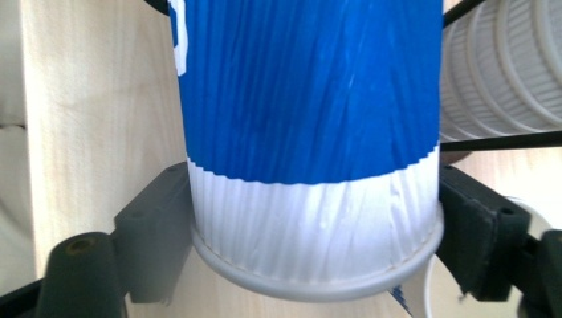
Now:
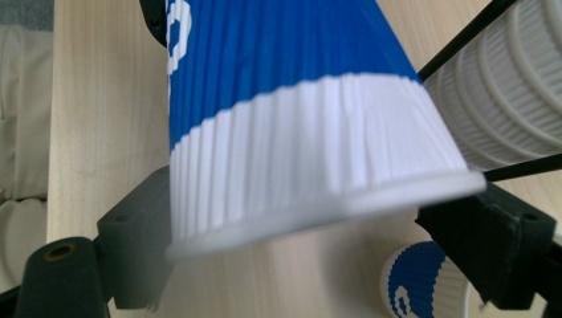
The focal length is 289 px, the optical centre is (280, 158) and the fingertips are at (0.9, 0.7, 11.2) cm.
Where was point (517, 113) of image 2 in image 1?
[522, 85]
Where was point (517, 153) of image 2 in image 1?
[512, 125]
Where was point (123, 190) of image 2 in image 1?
[107, 126]
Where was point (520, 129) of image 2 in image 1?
[520, 101]
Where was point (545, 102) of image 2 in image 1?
[554, 77]
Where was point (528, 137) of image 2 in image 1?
[526, 110]
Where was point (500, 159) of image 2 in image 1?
[493, 129]
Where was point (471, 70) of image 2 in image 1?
[485, 31]
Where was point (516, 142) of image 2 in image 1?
[513, 114]
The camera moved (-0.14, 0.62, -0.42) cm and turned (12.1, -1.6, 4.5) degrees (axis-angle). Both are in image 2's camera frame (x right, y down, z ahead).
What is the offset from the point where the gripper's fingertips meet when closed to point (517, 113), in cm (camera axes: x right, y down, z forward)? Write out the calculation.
Match in image 1: (522, 85)
Lens distortion: small
Corrected for the turn = (522, 85) rotated by (-12.1, 1.6, -4.5) degrees = (523, 128)
Parallax in y = 128 - 113 = 15 px
Pixels from centre = 128 - 158 = -30 px
Depth = (focal length * move down - pixels from centre * move ahead) / parallax = (289 * 0.62 - (-30) * (-0.42)) / 15 = (179.18 - 12.6) / 15 = 166.58 / 15 = 11.1 cm
Right of the camera = (x - centre x) * depth / focal length = (517 - 280) * 11.1 / 289 = 9.1 cm
Down from the camera = (y - centre y) * depth / focal length = (113 - 158) * 11.1 / 289 = -1.7 cm
From the fingertips = (right, down, depth) - fingertips = (9.1, -1.7, 11.1) - (0.9, 0.7, 11.2) = (8.2, -2.4, -0.1) cm
Would the fingertips close on that exact spot? no
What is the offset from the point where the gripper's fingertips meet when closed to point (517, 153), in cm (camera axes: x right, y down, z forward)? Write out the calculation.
Match in image 1: (512, 125)
Lens distortion: small
Corrected for the turn = (512, 125) rotated by (-12.1, 1.6, -4.5) degrees = (523, 167)
Parallax in y = 167 - 153 = 14 px
Pixels from centre = 167 - 158 = 9 px
Depth = (focal length * move down - pixels from centre * move ahead) / parallax = (289 * 0.62 - 9 * (-0.42)) / 14 = (179.18 - (-3.78)) / 14 = 182.96 / 14 = 13.1 cm
Right of the camera ~ 10.9 cm
Down from the camera ~ -0.3 cm
From the fingertips = (right, down, depth) - fingertips = (10.9, -0.3, 13.1) - (0.9, 0.7, 11.2) = (10.0, -1.0, 1.9) cm
Would the fingertips close on that exact spot? no
